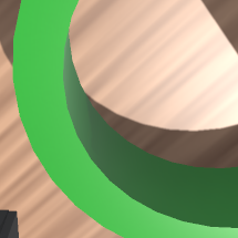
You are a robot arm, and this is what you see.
the spot at pixel x=172, y=4 distance from viewpoint: 5 inches
estimated depth of the spot at pixel x=39, y=206: 7 inches
3D distance between the spot at pixel x=207, y=156 and the spot at pixel x=39, y=206: 2 inches
depth of the spot at pixel x=207, y=156: 6 inches
